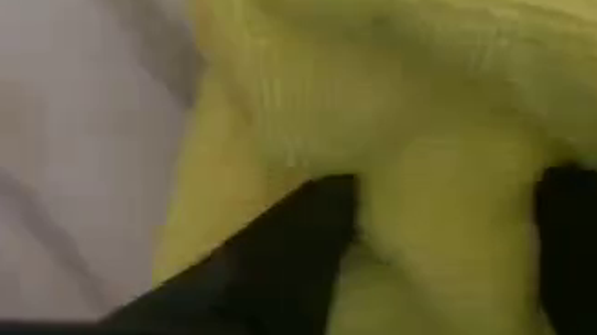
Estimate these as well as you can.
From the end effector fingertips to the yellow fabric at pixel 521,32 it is 37 mm.
